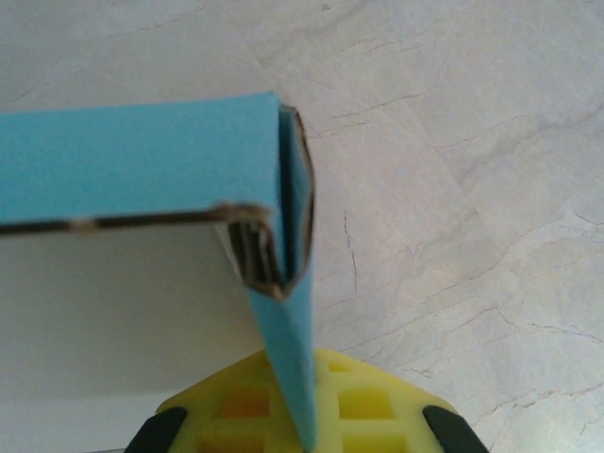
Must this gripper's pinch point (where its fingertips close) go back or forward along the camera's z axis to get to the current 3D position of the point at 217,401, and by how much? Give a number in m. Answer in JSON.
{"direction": "back", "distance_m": 0.025}

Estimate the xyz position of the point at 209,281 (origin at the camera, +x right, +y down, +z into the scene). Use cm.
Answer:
(-4.2, 2.6, 18.0)

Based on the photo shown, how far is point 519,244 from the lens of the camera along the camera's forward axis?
0.815ft

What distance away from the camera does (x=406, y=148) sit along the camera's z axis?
21.6cm

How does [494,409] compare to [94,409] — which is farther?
[494,409]

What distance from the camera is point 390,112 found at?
212mm

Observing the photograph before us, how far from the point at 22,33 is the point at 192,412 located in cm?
17.2

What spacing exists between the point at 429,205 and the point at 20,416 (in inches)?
8.94

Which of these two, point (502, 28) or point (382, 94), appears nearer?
point (382, 94)

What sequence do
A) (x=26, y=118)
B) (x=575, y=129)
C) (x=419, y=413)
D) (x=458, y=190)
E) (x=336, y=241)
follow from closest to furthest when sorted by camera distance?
(x=419, y=413) < (x=26, y=118) < (x=336, y=241) < (x=458, y=190) < (x=575, y=129)

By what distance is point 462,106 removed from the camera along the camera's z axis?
0.230 metres

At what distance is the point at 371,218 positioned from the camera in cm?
20.9

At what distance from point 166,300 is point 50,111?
9.5cm

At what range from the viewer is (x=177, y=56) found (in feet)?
0.567

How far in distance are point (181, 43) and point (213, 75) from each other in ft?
0.064

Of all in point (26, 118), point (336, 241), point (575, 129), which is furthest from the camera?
point (575, 129)

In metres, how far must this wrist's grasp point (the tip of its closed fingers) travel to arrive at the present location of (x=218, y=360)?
0.102

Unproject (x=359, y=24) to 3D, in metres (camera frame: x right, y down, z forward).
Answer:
(0.034, -0.113, 0.205)

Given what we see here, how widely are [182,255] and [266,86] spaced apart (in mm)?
94

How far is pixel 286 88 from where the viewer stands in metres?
0.191

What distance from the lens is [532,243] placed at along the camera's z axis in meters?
0.252

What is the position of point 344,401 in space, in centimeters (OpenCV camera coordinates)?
(0.9, 3.4, 7.2)

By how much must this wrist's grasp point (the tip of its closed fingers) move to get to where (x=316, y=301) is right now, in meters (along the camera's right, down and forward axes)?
(0.009, 0.004, 0.104)

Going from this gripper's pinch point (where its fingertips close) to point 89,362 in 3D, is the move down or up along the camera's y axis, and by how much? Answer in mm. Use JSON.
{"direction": "down", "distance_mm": 25}

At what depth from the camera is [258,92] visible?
186mm

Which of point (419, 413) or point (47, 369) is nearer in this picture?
point (419, 413)

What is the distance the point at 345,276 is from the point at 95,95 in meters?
0.149
